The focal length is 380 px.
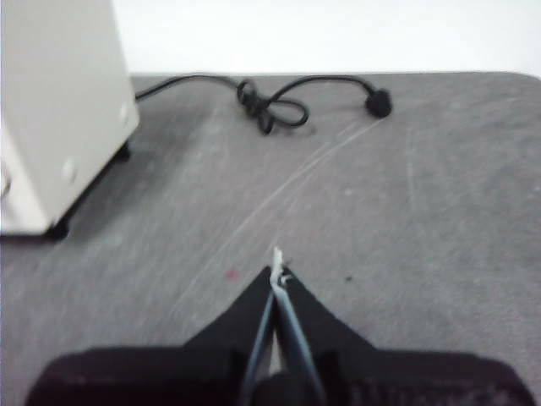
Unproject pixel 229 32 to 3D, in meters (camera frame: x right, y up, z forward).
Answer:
(-0.084, 0.299, 0.675)

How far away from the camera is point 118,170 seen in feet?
1.41

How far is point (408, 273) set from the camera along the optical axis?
28.8 cm

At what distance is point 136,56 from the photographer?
0.71 meters

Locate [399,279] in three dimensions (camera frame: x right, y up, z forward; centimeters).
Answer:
(9.1, -5.8, 28.3)

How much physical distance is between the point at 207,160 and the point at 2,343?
264 mm

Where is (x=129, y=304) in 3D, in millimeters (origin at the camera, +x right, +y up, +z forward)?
(-104, -73, 270)

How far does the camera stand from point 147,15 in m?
0.67

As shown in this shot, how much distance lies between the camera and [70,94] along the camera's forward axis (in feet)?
1.04

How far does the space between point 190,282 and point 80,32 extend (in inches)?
9.19

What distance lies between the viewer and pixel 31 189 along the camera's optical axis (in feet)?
0.90

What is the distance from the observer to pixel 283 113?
54.9 cm

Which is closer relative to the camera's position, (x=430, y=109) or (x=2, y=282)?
(x=2, y=282)

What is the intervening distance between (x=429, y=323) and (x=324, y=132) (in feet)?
1.01

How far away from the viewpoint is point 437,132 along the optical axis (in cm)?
49.4

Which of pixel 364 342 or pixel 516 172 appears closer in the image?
pixel 364 342

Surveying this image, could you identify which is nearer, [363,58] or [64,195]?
[64,195]

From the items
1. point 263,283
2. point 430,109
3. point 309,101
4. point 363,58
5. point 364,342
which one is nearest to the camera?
point 364,342

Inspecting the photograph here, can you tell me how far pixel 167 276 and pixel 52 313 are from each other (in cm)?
7.9

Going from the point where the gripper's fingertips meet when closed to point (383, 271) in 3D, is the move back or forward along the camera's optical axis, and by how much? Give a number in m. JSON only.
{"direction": "forward", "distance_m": 0.157}

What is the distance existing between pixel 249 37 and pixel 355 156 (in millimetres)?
362

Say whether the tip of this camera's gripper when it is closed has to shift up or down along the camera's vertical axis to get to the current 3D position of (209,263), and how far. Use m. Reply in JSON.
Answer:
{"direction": "down", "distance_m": 0.023}

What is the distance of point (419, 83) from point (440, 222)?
1.297 feet

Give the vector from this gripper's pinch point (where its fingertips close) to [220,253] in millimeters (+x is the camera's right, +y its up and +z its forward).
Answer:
(-47, -16, 179)

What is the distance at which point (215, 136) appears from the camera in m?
0.50

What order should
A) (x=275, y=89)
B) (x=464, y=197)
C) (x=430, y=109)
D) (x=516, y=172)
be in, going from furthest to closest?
(x=275, y=89), (x=430, y=109), (x=516, y=172), (x=464, y=197)

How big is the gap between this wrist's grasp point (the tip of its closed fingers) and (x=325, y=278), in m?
0.16
